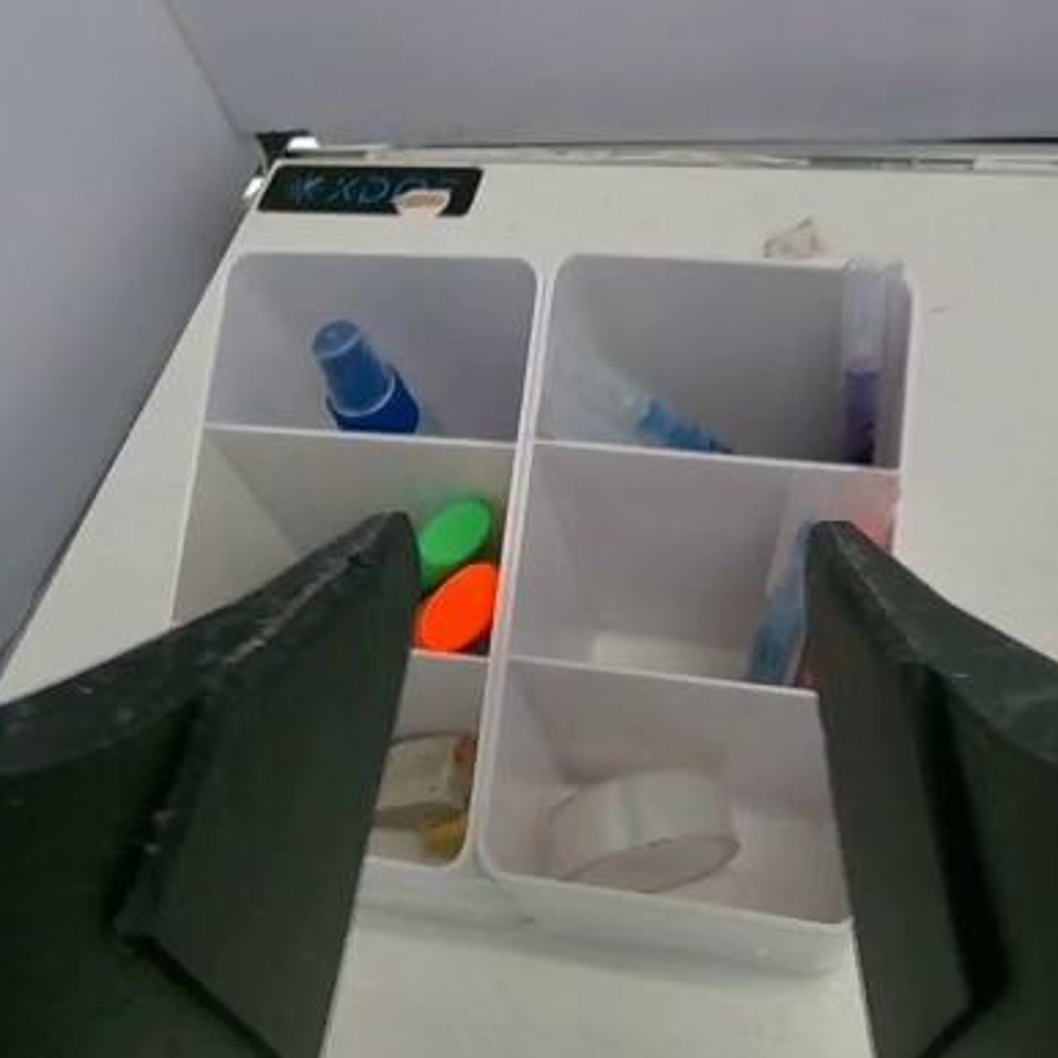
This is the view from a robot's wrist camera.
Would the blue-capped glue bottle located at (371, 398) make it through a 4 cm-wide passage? Yes
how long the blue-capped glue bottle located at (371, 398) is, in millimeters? 35 mm, roughly.
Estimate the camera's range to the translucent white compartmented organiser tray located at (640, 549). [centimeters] About 30.9 cm.
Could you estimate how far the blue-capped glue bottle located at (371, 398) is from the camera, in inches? Depth: 11.7 in.
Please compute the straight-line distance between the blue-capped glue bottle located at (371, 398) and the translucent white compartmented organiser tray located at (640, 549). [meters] Approximately 0.086 m.
